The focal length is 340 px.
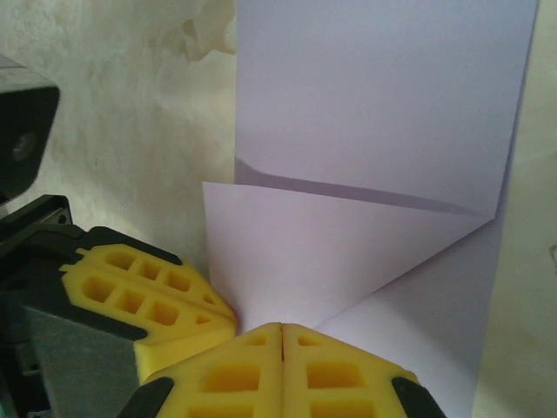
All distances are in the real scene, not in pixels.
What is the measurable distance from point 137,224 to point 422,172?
18.2cm

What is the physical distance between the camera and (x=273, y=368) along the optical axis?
0.067 meters

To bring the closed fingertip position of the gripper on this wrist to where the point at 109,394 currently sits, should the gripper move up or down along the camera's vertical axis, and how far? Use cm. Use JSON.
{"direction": "down", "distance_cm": 2.5}

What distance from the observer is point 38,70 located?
351mm

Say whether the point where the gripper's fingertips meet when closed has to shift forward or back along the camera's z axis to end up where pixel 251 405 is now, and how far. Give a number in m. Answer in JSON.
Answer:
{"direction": "back", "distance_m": 0.036}

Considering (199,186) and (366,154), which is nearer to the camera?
(366,154)

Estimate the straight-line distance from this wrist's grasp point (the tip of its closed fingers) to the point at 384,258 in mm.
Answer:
40

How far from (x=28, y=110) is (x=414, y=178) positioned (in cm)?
11.4

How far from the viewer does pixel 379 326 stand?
0.108m

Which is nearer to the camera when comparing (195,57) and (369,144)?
(369,144)

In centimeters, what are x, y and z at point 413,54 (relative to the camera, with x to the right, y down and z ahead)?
(3.8, -4.4, 9.5)

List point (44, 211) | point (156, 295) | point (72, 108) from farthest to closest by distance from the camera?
point (72, 108), point (44, 211), point (156, 295)

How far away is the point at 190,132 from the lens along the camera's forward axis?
6.78 inches

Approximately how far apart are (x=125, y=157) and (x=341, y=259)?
0.171 meters

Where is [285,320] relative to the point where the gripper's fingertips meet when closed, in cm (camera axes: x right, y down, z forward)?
(0.2, 0.6, 3.8)

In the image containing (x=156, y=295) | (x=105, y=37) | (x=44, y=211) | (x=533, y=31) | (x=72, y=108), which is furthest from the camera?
(x=72, y=108)

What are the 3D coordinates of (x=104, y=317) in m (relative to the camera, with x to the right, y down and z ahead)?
(-0.055, 0.033, 0.108)

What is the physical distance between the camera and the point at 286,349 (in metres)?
0.075

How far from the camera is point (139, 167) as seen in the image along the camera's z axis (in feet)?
0.694

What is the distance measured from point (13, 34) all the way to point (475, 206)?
1.775ft

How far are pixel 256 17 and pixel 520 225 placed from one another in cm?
11.8

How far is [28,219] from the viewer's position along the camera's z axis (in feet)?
0.476

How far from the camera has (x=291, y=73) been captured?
0.125m

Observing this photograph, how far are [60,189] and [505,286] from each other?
1.192 ft

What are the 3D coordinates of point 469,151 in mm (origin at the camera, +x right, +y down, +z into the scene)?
(49, -16, 87)

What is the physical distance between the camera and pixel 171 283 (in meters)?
0.142
